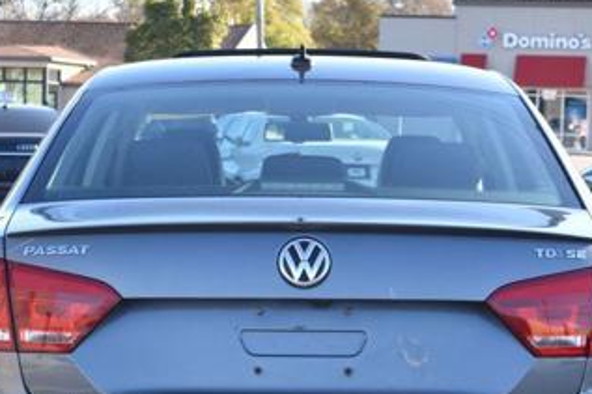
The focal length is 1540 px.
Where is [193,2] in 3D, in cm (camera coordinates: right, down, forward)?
(-426, -805, 6421)

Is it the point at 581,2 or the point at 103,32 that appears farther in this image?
the point at 103,32

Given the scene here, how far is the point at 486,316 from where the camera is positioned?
142 inches

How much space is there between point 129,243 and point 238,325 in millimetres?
333

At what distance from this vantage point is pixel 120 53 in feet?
244

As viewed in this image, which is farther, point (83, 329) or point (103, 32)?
point (103, 32)

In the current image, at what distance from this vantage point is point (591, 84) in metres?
60.4

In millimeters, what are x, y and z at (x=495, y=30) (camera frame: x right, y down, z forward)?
(7764, -6449, 60017)

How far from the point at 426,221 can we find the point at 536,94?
56.6 meters

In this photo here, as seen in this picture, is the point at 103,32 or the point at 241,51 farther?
the point at 103,32

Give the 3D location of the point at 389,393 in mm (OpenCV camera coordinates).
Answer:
(217, 455, 3550)

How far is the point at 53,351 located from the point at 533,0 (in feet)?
189

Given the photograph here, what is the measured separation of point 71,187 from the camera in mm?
4254

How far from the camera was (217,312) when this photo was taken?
3601 mm

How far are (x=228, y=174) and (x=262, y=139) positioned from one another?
25.6 inches

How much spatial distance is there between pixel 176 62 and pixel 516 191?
1.50 meters

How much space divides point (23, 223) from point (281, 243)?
0.71 meters

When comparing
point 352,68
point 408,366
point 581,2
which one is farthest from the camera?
point 581,2

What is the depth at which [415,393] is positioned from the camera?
3.55 m

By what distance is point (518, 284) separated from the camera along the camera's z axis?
3627mm

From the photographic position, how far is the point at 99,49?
74951mm

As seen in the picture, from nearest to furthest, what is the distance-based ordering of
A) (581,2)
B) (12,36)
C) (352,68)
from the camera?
(352,68) < (581,2) < (12,36)

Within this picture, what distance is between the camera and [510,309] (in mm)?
3611
